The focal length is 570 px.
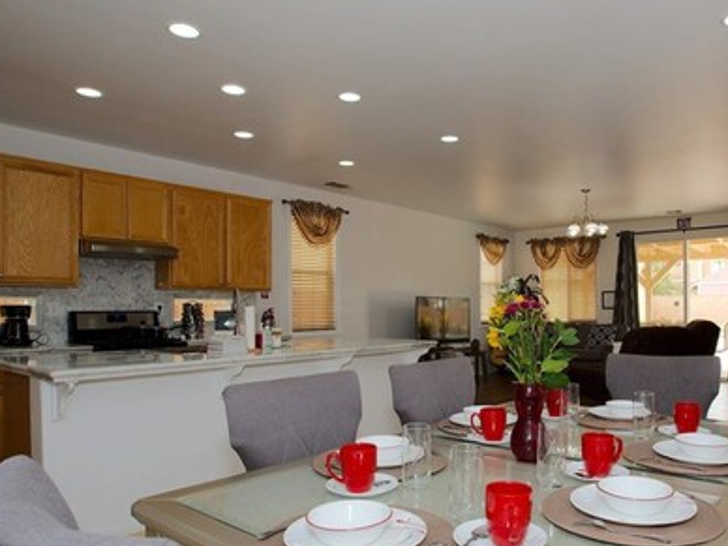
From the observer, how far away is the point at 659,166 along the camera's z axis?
17.5ft

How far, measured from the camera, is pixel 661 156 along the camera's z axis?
5.01 meters

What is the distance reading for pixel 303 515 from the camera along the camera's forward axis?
3.75ft

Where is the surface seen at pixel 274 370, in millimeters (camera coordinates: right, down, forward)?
(-531, 613, 3615)

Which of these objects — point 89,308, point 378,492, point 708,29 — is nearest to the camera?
point 378,492

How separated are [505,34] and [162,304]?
4.20m

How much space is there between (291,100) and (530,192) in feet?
11.9

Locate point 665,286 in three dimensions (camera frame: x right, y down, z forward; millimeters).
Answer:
(4848, 201, 8461)

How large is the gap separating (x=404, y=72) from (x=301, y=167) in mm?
2677

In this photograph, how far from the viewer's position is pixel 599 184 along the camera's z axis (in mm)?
6195

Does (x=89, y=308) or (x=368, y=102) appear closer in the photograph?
(x=368, y=102)

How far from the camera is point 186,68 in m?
3.65

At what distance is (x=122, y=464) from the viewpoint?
3.01 m

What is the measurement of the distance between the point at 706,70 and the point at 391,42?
1.89 metres

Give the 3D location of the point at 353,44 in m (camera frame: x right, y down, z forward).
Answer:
(-0.03, -1.22, 3.17)

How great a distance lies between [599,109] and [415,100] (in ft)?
4.31

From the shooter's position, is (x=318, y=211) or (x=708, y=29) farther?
(x=318, y=211)

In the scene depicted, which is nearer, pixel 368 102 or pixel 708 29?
pixel 708 29

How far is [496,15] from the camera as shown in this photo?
2753 mm

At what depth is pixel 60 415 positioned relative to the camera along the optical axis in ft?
9.25

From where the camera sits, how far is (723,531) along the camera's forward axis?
2.98 feet

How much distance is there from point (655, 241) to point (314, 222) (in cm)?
547

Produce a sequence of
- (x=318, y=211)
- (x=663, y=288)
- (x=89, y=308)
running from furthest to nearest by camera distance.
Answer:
(x=663, y=288) → (x=318, y=211) → (x=89, y=308)
